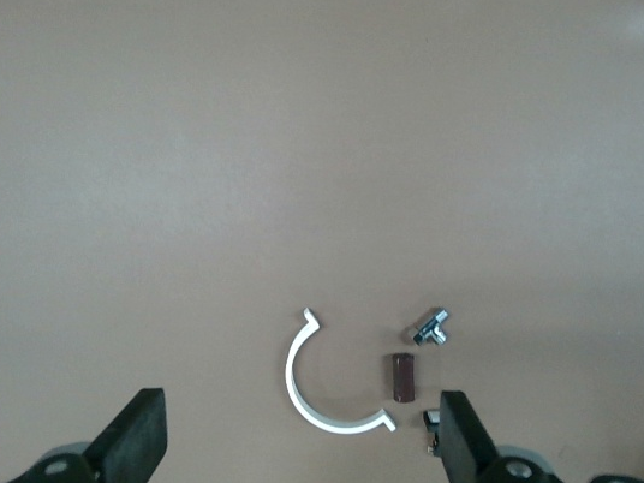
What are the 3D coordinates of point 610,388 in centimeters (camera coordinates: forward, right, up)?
(64.3, 40.7, -20.8)

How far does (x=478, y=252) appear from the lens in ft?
2.09

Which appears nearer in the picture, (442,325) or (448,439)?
(448,439)

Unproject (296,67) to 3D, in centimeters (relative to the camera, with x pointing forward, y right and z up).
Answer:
(63.1, -3.5, 23.6)

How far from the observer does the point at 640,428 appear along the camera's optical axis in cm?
64.5

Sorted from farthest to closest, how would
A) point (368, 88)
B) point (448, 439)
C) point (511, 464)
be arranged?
1. point (368, 88)
2. point (448, 439)
3. point (511, 464)

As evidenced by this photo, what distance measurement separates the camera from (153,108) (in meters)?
0.63

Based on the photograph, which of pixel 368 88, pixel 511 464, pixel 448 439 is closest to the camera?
pixel 511 464

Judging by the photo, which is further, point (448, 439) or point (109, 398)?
point (109, 398)

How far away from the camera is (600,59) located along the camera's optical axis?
62.7 centimetres

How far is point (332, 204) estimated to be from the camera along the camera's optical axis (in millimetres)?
636

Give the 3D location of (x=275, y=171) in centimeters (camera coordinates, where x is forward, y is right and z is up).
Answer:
(63.5, -6.3, 9.6)

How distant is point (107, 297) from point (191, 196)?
0.18 meters

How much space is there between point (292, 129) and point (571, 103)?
385 millimetres

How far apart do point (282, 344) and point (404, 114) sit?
35.5 cm

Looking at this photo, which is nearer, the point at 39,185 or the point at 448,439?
the point at 448,439

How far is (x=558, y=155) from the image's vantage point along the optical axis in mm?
632

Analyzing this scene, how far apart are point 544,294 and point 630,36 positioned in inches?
14.75

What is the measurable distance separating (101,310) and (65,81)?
1.038 feet

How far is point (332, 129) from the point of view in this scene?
0.63 m

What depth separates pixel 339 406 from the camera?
2.115 ft

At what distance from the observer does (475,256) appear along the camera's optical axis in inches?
25.07

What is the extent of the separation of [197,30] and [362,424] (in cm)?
58.0
